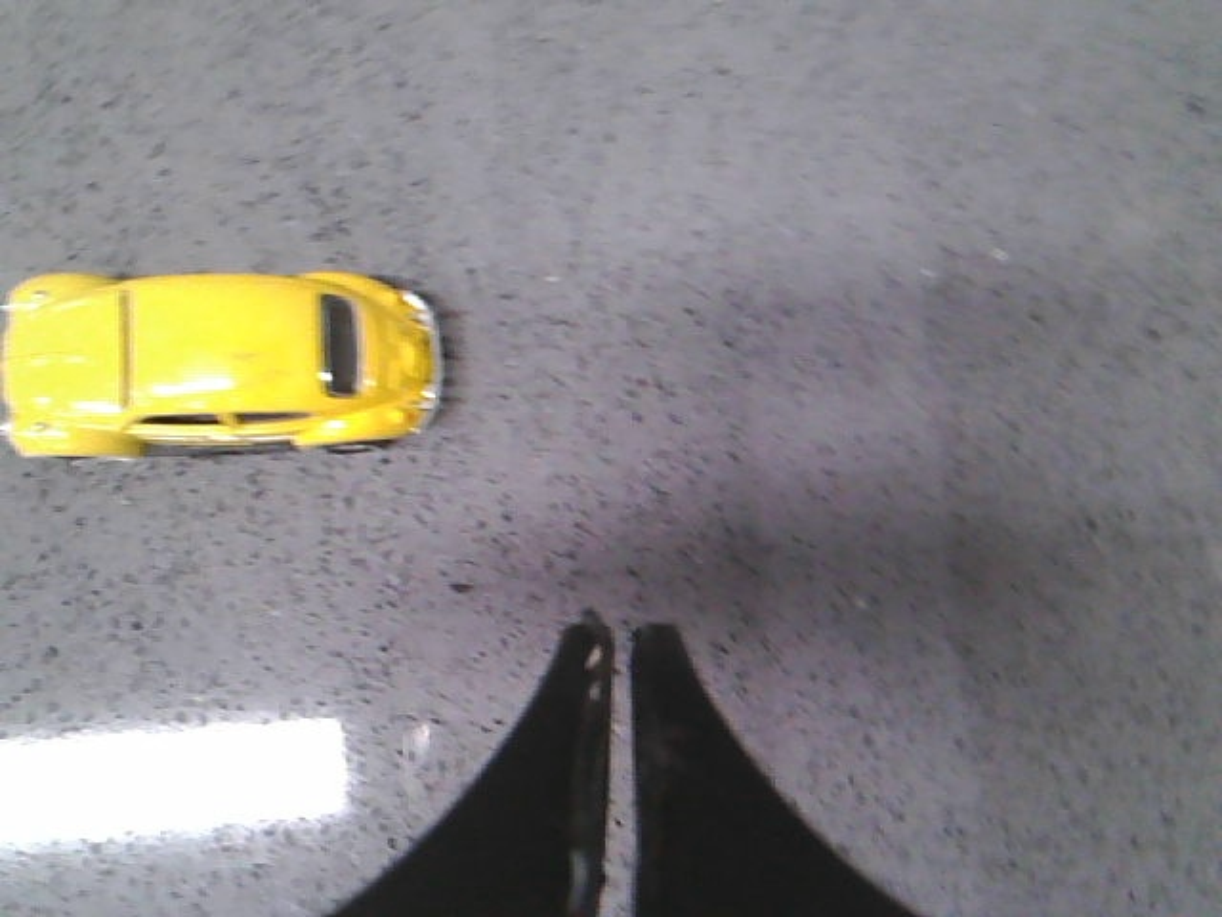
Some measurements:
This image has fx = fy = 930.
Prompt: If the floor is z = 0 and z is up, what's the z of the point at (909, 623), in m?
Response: 0.000 m

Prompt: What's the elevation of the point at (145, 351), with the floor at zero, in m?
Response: 0.038 m

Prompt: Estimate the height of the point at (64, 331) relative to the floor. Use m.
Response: 0.028 m

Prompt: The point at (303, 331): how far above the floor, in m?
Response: 0.036 m

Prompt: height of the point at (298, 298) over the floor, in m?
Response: 0.035 m

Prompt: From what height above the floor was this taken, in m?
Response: 0.275 m

